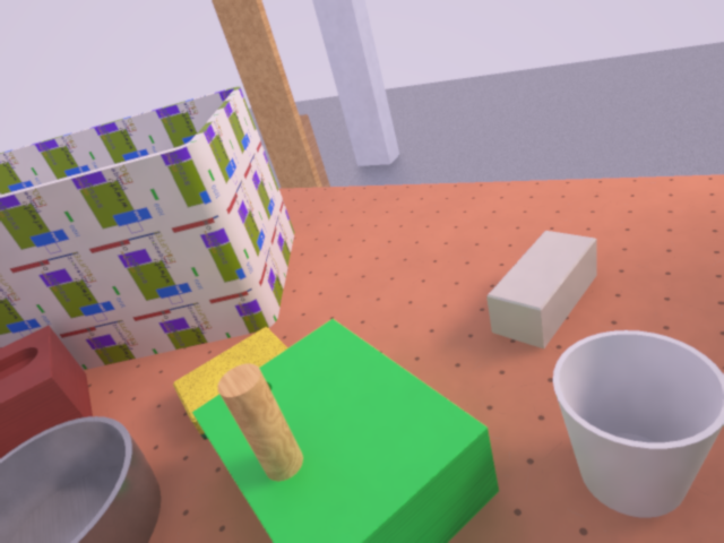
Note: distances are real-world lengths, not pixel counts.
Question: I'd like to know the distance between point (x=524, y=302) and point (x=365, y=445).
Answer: Approximately 173 mm

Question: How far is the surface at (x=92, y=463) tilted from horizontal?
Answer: Approximately 82°

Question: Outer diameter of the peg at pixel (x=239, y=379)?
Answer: Approximately 23 mm

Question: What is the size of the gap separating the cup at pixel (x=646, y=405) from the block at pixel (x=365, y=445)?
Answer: Approximately 40 mm

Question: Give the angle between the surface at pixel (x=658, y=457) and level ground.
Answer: Approximately 81°

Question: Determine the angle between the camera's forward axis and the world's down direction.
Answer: Approximately 58°

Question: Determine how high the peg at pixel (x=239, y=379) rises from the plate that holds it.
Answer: Approximately 70 mm

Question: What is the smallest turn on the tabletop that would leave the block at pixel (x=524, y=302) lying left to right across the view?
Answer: Approximately 48°

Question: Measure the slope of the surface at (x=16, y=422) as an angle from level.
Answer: Approximately 90°

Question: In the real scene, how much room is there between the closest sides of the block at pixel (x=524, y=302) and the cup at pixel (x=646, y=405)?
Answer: Approximately 79 mm

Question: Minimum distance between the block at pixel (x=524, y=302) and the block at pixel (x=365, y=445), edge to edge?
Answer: Approximately 107 mm

